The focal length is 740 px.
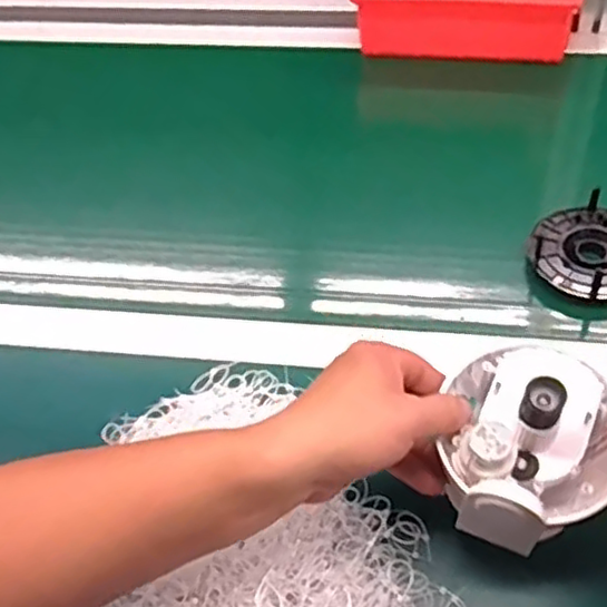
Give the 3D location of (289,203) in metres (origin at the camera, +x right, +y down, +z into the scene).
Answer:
(-0.018, -0.135, 1.022)

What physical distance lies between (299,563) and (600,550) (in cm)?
18.6

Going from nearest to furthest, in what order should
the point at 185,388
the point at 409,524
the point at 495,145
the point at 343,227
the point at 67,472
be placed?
1. the point at 67,472
2. the point at 409,524
3. the point at 185,388
4. the point at 495,145
5. the point at 343,227

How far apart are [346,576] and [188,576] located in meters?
0.095

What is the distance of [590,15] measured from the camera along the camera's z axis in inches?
30.85

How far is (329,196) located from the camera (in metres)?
1.009

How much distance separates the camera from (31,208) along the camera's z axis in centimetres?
101.8

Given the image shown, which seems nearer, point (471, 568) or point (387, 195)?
point (471, 568)

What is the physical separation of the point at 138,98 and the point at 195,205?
0.151 metres

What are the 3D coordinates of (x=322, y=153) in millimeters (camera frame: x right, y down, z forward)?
(27, -197, 987)

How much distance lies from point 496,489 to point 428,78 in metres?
0.612

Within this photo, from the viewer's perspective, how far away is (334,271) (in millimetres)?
1063

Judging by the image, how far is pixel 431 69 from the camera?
2.850ft

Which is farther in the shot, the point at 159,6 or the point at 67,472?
the point at 159,6

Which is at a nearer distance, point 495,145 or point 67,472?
point 67,472

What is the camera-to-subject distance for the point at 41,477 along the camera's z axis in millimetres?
368

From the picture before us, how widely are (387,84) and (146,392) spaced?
50.7cm

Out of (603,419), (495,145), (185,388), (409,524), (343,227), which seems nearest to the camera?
(603,419)

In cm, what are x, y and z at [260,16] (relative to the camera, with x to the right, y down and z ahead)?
(-5.1, -35.1, 94.1)

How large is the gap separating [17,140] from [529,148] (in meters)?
0.638

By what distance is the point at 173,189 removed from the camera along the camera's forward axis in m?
1.038

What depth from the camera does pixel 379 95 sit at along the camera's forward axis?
0.903m

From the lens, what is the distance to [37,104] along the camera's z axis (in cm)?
98.1
